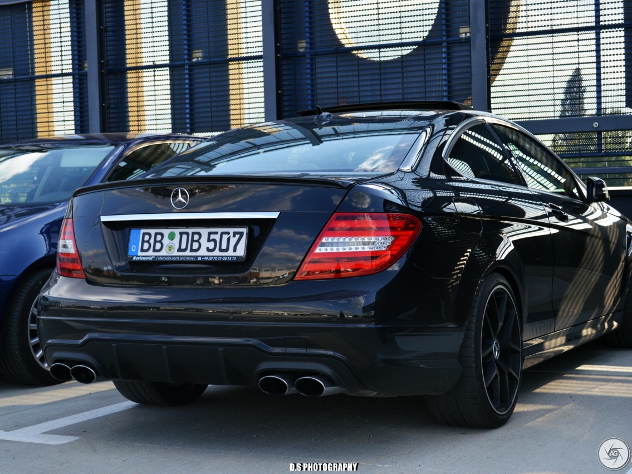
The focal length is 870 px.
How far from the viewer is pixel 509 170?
447cm

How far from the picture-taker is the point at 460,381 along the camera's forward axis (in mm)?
3563

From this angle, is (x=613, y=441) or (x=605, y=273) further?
(x=605, y=273)

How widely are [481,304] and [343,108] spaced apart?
1718 millimetres

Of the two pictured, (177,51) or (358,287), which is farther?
(177,51)

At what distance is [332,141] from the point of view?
13.2 feet

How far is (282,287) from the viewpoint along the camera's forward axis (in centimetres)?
324

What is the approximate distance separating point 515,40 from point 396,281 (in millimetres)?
6836

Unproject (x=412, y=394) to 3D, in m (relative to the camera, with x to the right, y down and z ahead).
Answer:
(0.38, 0.61, 3.37)

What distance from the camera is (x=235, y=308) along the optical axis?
3263 mm

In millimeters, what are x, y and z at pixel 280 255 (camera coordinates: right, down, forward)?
(-132, 69, 3255)

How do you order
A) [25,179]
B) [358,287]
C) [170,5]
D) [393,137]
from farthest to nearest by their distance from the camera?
1. [170,5]
2. [25,179]
3. [393,137]
4. [358,287]

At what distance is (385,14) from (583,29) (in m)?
2.22

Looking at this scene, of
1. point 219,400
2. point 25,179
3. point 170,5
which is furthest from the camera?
point 170,5

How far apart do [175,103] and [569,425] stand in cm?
821

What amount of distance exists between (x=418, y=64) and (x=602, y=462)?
7.10 meters

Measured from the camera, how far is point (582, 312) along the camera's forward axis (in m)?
4.88

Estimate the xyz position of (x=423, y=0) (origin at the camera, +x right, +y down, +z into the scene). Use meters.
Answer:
(1.22, -2.68, 9.82)

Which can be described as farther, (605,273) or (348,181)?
(605,273)

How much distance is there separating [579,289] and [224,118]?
683 cm

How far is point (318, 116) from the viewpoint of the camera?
457cm

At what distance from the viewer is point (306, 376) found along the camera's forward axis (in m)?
3.23

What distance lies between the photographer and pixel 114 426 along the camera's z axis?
419 cm
